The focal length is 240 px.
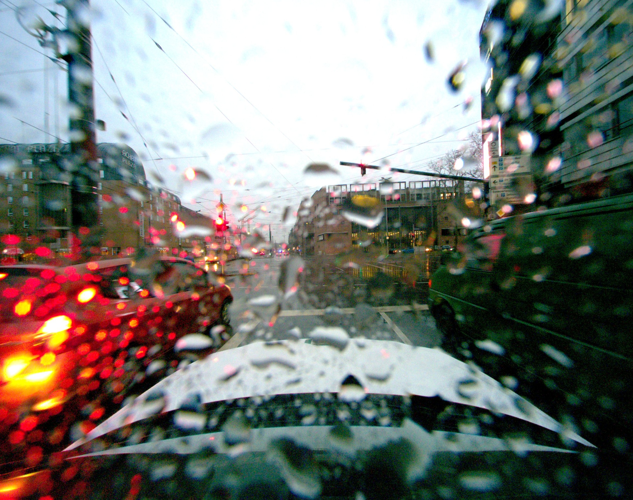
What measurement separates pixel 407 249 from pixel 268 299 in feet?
151

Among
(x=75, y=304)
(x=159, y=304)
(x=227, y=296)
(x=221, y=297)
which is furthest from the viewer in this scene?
(x=227, y=296)

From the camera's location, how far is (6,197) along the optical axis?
5378 centimetres

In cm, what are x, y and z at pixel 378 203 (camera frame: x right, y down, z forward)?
(1639, -1260, 6778)

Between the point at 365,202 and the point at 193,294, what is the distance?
222 feet

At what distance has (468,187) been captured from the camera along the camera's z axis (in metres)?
14.8

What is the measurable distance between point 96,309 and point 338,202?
68253 millimetres

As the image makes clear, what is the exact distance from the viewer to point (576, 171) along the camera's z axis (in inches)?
473

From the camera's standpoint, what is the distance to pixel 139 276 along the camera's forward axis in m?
2.86

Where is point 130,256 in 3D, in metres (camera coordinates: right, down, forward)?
(-2.29, 0.10, 2.84)

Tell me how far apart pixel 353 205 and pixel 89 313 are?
6841 cm

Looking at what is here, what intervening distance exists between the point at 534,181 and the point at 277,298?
15755 mm

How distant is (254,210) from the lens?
13100mm

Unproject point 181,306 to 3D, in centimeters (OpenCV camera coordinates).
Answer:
(-194, 80, 329)

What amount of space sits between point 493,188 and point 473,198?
1.10 meters

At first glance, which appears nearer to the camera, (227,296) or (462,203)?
(227,296)

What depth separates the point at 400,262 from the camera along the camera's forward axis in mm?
43144

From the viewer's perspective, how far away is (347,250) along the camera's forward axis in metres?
68.5

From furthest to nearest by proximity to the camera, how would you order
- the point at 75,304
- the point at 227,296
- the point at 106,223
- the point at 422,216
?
the point at 422,216, the point at 106,223, the point at 227,296, the point at 75,304

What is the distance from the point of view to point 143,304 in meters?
2.71

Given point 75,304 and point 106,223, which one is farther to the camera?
point 106,223

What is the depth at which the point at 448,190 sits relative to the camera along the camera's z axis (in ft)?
50.4
